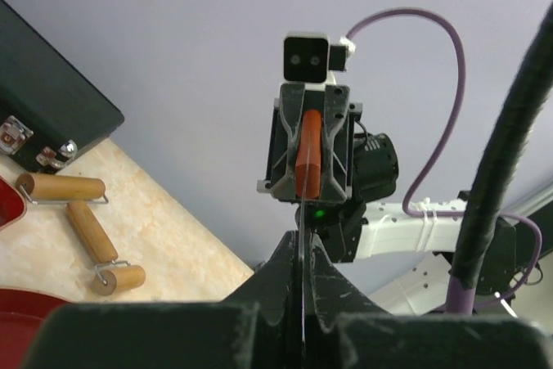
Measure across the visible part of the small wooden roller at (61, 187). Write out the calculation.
True size: about 3.5 cm
Edges: (61, 175), (61, 203)
Apparent size = 203 - 175 = 28 px
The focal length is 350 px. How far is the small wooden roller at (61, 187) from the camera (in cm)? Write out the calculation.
Depth = focal length * true size / apparent size = 350 * 3.5 / 28 = 43.8 cm
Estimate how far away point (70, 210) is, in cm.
44.0
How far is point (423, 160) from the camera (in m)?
0.788
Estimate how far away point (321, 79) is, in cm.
33.3
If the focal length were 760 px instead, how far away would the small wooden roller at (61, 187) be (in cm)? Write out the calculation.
Depth = focal length * true size / apparent size = 760 * 3.5 / 28 = 95.0 cm
